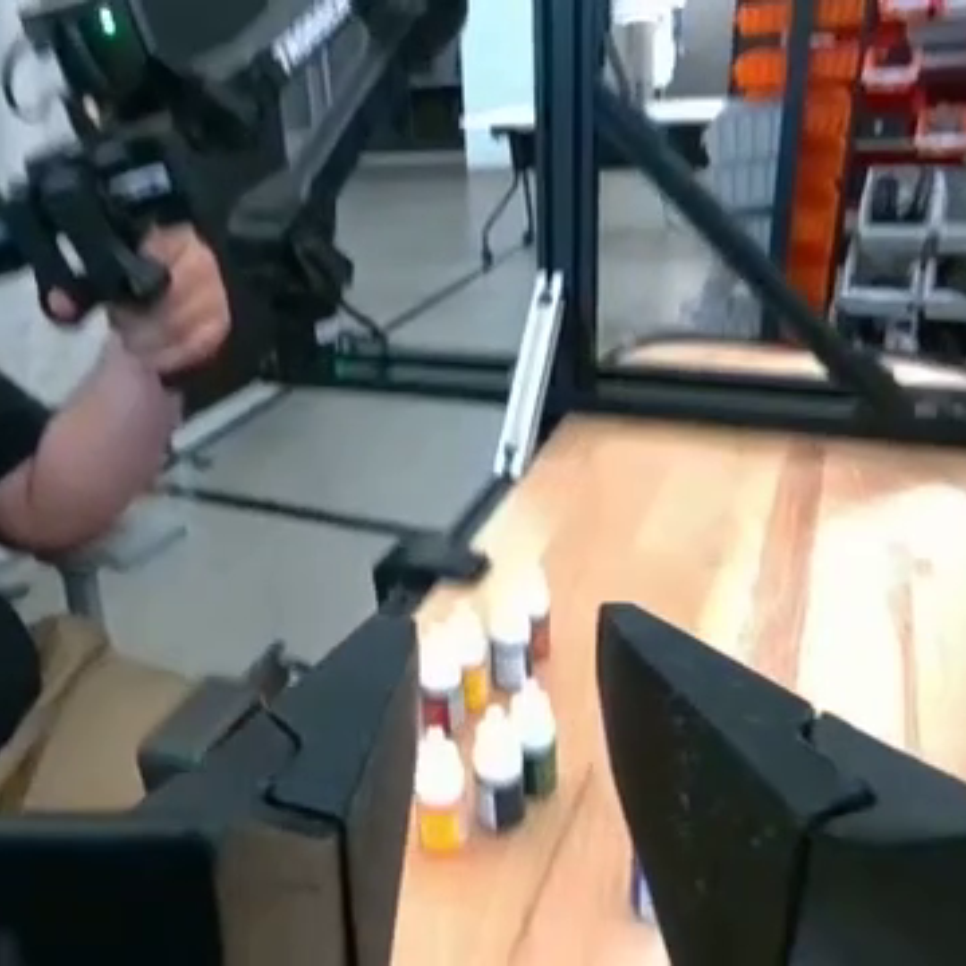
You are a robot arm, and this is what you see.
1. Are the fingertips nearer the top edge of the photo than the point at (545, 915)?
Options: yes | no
yes
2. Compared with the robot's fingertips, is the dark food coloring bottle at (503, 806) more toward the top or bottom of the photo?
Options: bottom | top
bottom
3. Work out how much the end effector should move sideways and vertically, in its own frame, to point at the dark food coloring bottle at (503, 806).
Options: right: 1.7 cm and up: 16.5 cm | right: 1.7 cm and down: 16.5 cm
right: 1.7 cm and down: 16.5 cm
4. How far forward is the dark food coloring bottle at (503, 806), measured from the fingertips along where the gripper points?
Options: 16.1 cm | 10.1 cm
16.1 cm
